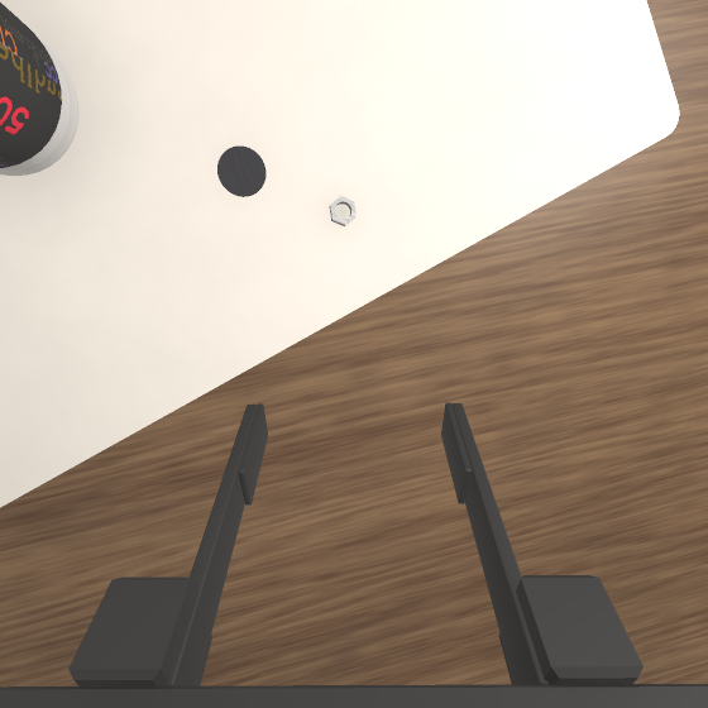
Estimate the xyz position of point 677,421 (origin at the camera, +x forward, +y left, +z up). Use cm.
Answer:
(27.9, -21.6, -4.5)

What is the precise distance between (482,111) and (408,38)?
0.172 feet

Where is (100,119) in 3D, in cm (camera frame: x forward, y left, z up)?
(20.4, 12.3, 11.4)

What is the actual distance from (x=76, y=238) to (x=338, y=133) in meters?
0.144

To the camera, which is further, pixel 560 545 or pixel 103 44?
pixel 560 545

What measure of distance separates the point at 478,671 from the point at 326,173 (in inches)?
13.64

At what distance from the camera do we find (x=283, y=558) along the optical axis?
0.262 meters

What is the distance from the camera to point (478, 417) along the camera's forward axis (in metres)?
0.260

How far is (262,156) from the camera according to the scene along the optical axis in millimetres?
215

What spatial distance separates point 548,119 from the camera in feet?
0.754

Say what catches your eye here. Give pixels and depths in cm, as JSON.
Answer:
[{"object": "nut", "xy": [349, 205], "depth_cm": 22.0}, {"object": "coin", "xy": [242, 171], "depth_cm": 21.4}]

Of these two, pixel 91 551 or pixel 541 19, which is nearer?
pixel 541 19

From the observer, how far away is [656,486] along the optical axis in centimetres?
28.7

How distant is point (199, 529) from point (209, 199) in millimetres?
190

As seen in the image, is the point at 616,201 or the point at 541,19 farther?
the point at 616,201

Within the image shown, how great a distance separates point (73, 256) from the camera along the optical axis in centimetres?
21.3

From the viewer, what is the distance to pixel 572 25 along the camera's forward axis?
222 mm

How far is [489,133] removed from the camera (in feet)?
0.746
